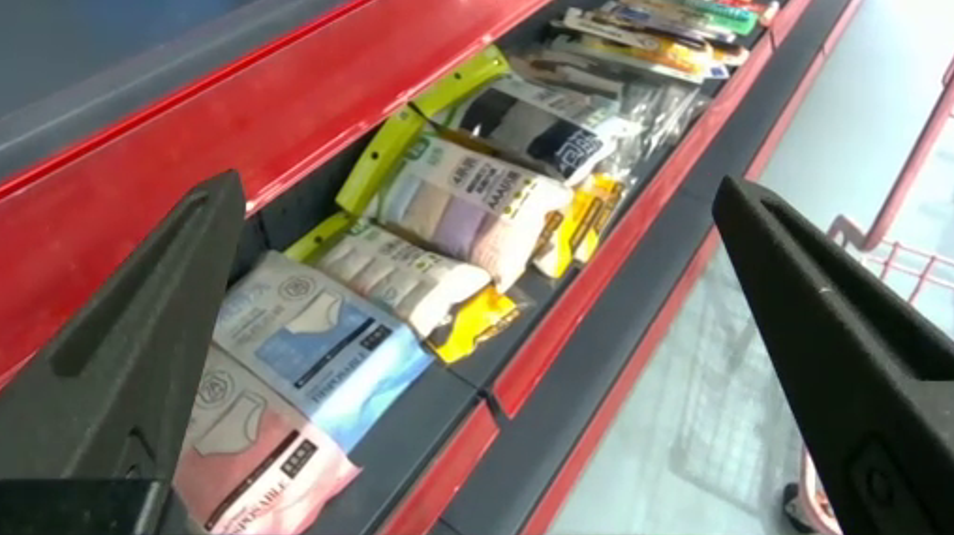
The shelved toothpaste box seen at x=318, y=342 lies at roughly 559 millimeters from the camera.
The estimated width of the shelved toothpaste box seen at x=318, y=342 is 115 millimeters.
